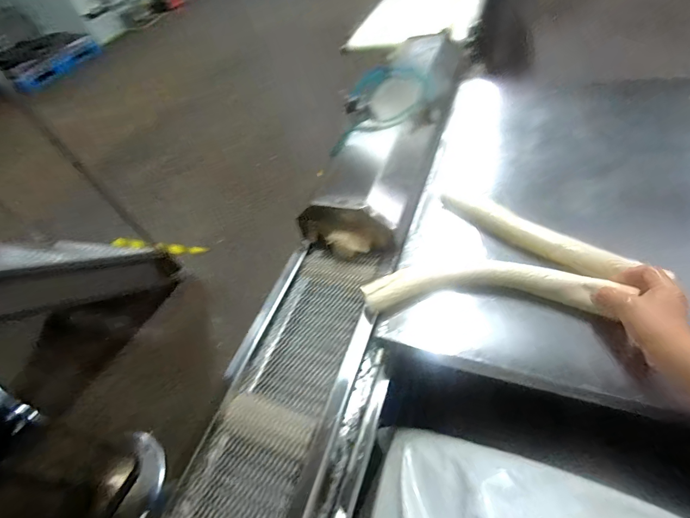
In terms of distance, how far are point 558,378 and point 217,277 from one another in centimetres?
177.6

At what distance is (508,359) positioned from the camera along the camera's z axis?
512mm

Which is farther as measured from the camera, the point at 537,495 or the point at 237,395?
the point at 237,395

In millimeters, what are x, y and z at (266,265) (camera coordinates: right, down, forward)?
(-472, 37, 2148)

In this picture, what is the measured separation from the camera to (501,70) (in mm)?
2044

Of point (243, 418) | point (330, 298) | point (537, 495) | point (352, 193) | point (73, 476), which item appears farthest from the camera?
point (73, 476)

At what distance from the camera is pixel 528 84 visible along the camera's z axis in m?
2.009

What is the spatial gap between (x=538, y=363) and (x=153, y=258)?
1.778 metres

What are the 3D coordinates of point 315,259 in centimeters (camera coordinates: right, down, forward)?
(-6.0, 0.0, 72.2)

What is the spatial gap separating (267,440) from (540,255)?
512 millimetres

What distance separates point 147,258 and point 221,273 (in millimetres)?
372

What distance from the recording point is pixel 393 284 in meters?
0.581

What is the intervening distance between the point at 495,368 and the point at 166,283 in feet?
5.587

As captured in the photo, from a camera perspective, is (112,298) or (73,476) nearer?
(73,476)

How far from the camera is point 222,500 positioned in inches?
19.08

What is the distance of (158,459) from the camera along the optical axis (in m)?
1.362

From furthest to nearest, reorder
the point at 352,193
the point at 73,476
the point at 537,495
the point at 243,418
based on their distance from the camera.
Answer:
1. the point at 73,476
2. the point at 352,193
3. the point at 243,418
4. the point at 537,495

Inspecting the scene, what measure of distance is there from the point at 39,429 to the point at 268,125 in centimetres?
219.3

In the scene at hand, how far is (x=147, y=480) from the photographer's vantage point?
4.258 ft

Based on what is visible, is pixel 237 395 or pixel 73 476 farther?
pixel 73 476

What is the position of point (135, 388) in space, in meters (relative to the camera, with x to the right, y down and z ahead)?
(-0.930, 0.573, 1.582)

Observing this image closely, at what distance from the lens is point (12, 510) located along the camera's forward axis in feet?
3.089

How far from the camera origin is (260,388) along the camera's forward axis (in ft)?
1.882
